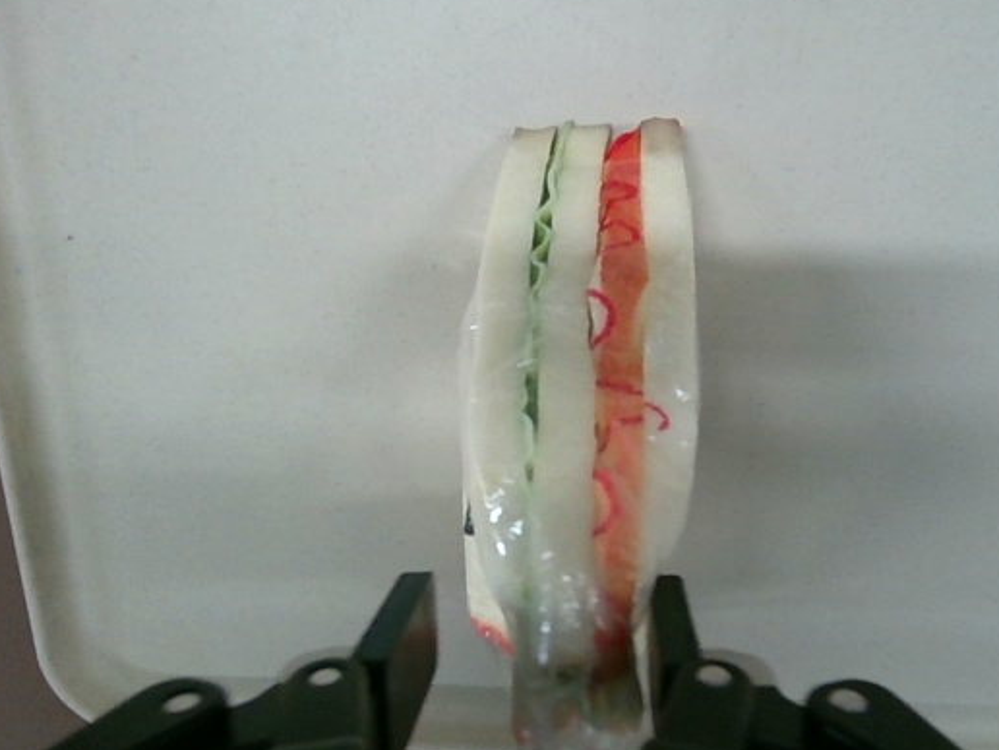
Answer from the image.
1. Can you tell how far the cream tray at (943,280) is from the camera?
Approx. 21.9 cm.
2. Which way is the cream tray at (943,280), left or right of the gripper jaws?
Right.
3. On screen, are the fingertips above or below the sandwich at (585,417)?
Below.
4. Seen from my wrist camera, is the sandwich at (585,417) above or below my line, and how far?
Up 4.6 cm.
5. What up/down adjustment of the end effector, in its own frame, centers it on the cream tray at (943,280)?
Up 6.8 cm.
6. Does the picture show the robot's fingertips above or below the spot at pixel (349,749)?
Above.
